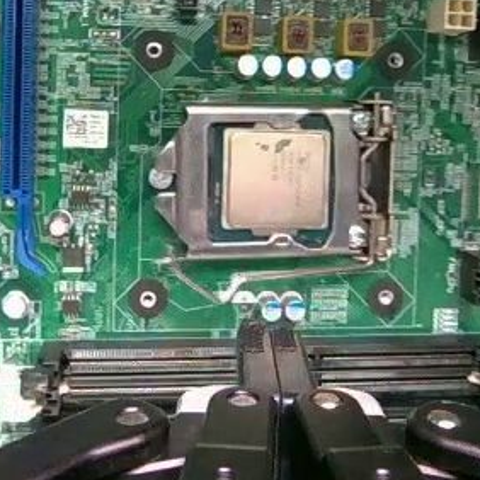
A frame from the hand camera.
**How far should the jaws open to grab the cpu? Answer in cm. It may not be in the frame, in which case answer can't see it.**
3.2

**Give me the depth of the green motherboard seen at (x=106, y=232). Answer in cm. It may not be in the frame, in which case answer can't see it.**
20.2

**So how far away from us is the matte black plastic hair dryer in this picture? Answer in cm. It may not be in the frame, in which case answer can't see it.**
can't see it

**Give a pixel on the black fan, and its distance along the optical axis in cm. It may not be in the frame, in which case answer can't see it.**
can't see it

